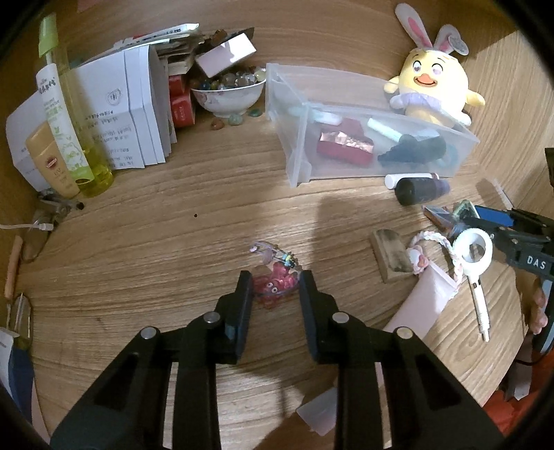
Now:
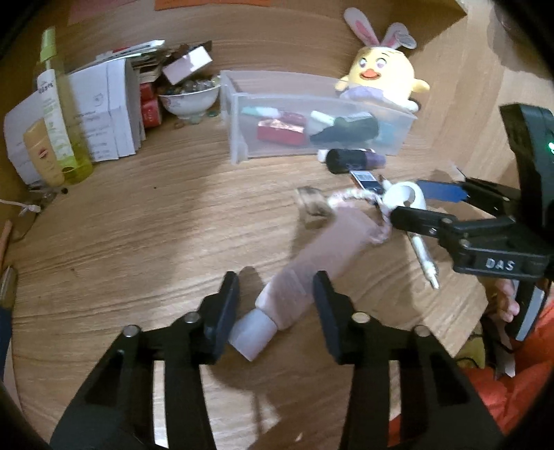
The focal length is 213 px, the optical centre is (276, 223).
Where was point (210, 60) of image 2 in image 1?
[253, 50]
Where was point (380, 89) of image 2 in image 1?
[437, 99]
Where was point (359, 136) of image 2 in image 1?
[426, 158]
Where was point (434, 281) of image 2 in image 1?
[486, 335]
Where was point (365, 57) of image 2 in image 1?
[420, 60]
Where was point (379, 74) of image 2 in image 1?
[435, 82]
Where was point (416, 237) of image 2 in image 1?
[477, 288]
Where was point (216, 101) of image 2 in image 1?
[260, 99]
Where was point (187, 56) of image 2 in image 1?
[226, 44]
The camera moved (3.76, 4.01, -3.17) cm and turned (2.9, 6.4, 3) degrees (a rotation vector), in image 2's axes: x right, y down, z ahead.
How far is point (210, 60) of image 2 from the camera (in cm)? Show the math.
Match in image 1: (253, 50)
Lens distortion: too large to triangulate
Depth by eye ≈ 24.2 cm
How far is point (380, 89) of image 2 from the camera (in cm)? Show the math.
Match in image 1: (437, 99)
Lens distortion: too large to triangulate
Depth by eye ≈ 30.5 cm
